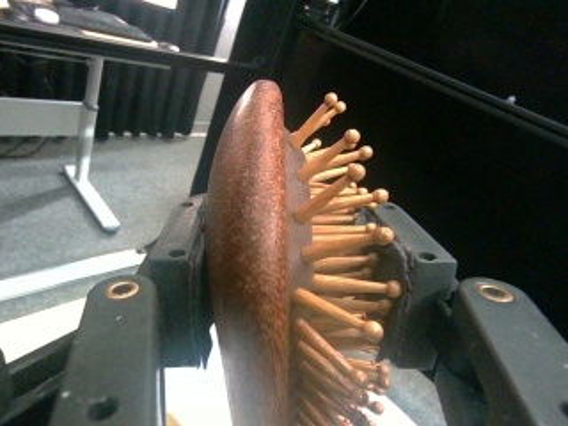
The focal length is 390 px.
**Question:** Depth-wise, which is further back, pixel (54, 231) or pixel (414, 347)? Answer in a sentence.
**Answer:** It would be pixel (54, 231).

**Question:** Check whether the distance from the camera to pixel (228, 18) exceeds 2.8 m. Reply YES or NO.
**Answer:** NO

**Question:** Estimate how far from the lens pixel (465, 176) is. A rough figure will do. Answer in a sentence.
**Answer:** That's 1.1 m.

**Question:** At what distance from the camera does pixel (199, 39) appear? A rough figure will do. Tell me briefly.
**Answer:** Close to 2.1 m.

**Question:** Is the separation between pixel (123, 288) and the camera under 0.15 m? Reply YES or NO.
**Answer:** YES

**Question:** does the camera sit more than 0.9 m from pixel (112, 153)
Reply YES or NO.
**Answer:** YES

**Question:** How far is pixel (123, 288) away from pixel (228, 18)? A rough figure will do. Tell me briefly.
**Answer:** ~2.4 m

